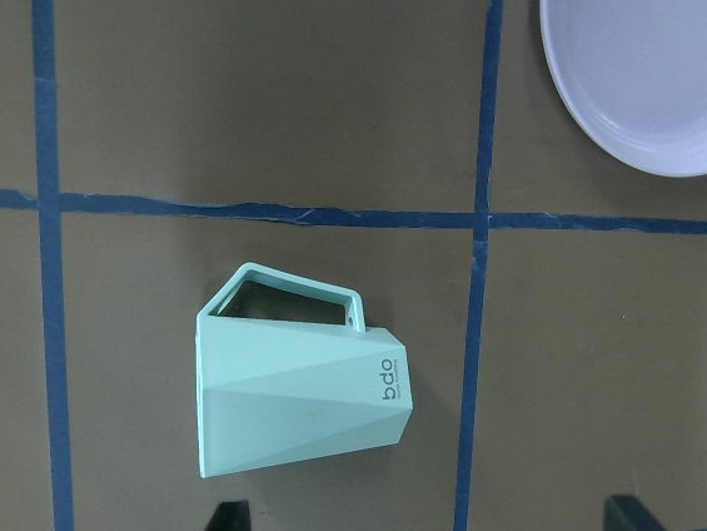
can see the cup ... Yes
